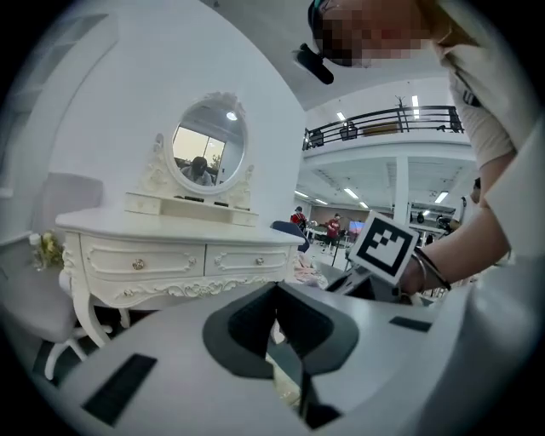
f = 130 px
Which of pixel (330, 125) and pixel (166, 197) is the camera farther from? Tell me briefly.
Probably pixel (330, 125).
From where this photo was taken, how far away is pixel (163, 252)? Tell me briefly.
Estimated at 11.3 inches.
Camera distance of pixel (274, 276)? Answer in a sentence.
I'd estimate 21.3 inches.
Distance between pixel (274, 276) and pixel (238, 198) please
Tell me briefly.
Roughly 20.5 inches in a straight line.
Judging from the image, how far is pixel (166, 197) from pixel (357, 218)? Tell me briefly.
Close to 251.8 inches.
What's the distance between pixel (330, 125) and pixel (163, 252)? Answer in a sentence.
It's about 164.5 inches.
